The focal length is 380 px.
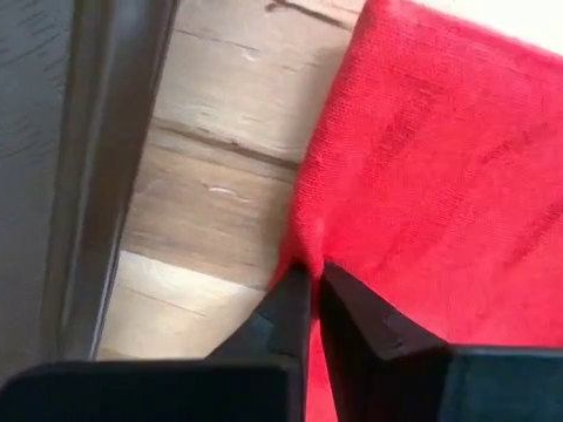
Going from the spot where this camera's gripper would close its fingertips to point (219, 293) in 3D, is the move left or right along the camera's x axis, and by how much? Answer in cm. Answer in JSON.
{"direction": "left", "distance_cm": 2.8}

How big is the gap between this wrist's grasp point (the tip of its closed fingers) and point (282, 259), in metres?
0.011

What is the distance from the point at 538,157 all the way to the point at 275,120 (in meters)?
0.065

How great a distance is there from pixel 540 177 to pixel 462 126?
26mm

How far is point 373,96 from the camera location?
0.280ft

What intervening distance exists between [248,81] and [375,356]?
0.062m

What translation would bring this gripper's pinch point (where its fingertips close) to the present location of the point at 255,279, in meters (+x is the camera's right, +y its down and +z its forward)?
(-0.017, 0.001, 0.001)

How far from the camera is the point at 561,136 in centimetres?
9.0

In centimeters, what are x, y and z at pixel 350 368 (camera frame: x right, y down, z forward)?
(1.3, 3.0, 7.1)

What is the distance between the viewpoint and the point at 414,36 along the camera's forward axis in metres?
0.080

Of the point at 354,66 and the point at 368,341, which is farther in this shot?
the point at 354,66

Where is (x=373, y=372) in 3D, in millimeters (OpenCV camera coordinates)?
(15, 26, 60)

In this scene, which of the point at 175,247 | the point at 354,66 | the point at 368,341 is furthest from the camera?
the point at 175,247

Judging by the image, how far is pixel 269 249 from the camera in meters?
0.106

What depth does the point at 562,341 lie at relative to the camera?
11.8 centimetres

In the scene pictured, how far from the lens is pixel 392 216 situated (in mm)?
99

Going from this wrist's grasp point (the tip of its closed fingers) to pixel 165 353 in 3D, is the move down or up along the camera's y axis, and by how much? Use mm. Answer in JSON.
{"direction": "down", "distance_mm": 27}

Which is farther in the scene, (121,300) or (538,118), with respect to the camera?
(121,300)

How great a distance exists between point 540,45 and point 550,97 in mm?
12

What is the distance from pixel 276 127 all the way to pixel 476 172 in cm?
5.1

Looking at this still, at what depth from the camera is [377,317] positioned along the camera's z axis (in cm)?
7.1

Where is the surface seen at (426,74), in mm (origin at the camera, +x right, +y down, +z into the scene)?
(32, -30, 84)

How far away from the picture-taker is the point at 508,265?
106 millimetres

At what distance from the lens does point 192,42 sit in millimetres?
81

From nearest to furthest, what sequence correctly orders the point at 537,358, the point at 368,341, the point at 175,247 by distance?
the point at 537,358
the point at 368,341
the point at 175,247

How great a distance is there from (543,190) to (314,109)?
6.2 centimetres

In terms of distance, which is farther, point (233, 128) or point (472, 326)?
point (472, 326)
